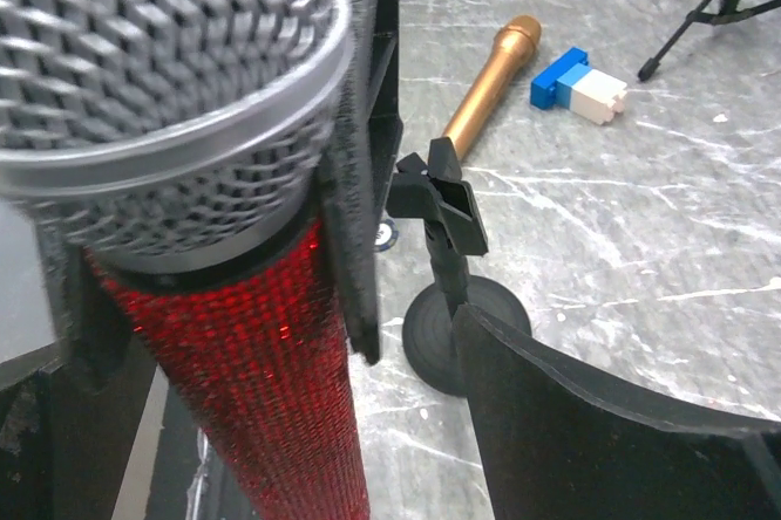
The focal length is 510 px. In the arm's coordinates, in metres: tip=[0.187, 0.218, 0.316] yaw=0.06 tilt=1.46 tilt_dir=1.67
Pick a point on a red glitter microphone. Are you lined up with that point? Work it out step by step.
Red glitter microphone: at (130, 93)
Where the gripper would land, going straight down: (439, 483)
Offset right in the image ≈ 0.020 m (measured in the arm's xy plane; from this camera angle, the point appears left of the landing spot)
Offset up in the image ≈ -0.027 m (measured in the arm's xy plane; from this camera angle, the point appears above the landing spot)
Image right, in the arm's axes = (cos(yaw), sin(yaw)) = (cos(0.06), sin(0.06)) = (0.998, 0.060)
Image up, in the arm's axes = (-sin(yaw), cos(yaw)) = (-0.060, 0.998)
Move = offset right · image right + offset up · image up = 0.020 · (0.998, 0.060) + (-0.027) · (-0.060, 0.998) = (0.022, -0.026) m
Target = tip + move = (0.187, 0.218) + (0.022, -0.026) = (0.209, 0.192) m
Distance to move = √(0.022² + (-0.026)²) = 0.034 m
Lined up (within 0.02 m)? 0.034 ≥ 0.02, so no
